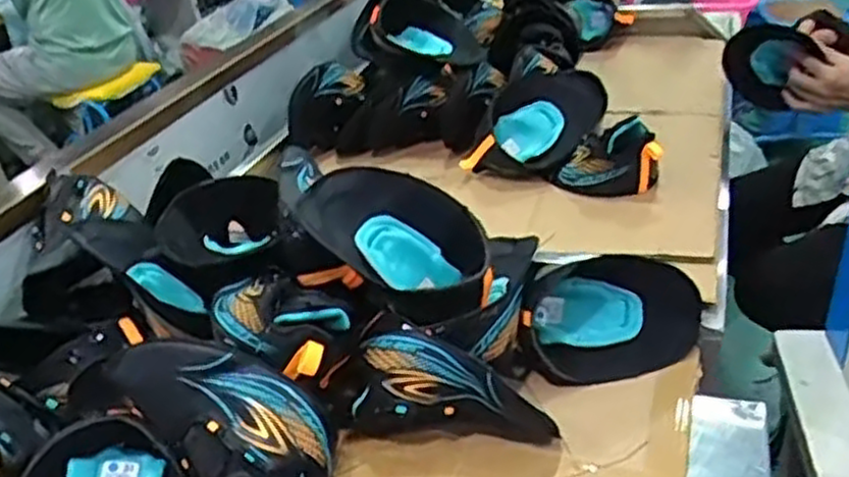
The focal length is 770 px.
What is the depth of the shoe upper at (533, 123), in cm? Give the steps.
Edge pixels: (461, 166), (599, 79)
Actual size ≈ 23.1 cm
Apparent size = sqrt((599 - 461)^2 + (166 - 79)^2) = 163 px
Distance = focal length * actual size / apparent size = 770 * 23.1 / 163 = 109.1 cm
